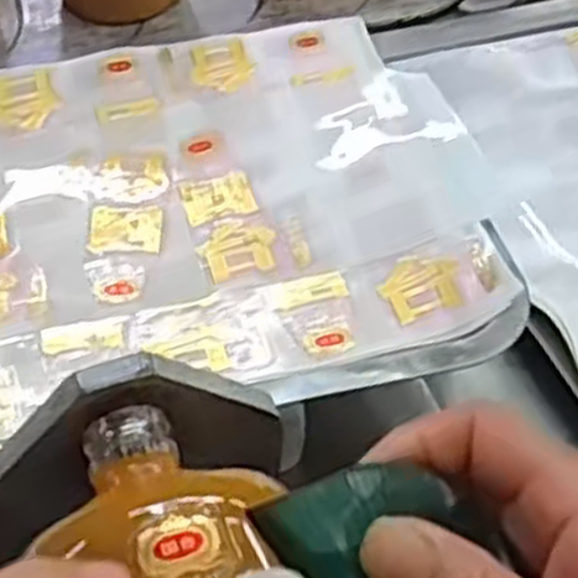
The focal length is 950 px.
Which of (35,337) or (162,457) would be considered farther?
(35,337)

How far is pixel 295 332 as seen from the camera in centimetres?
37.7

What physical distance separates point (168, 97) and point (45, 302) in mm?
128

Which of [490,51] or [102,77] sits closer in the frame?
[102,77]

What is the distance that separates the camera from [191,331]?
0.38 m

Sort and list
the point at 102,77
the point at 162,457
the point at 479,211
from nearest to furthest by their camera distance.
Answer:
the point at 162,457 < the point at 479,211 < the point at 102,77

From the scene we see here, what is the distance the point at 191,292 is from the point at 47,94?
136 mm

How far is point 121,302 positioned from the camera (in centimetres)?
38.5

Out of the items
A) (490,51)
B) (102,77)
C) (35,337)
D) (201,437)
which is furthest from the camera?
(490,51)

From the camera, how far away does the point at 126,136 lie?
0.44m

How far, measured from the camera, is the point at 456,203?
0.41 m

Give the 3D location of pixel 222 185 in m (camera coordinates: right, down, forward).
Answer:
(-0.030, -0.047, 0.429)

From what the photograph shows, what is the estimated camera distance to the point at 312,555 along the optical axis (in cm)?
24.2

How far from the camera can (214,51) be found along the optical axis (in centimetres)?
47.0

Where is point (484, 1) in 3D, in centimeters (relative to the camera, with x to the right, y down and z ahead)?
(12.2, -17.8, 57.7)

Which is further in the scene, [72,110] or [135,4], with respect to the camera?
[135,4]

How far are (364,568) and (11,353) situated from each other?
0.18 meters

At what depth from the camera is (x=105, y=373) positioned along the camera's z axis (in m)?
0.28

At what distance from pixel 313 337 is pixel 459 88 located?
0.23 meters

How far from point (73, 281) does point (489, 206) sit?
18.2 cm

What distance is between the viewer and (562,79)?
53.9 centimetres

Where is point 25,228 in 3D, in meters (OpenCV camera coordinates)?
(-0.114, -0.026, 0.409)
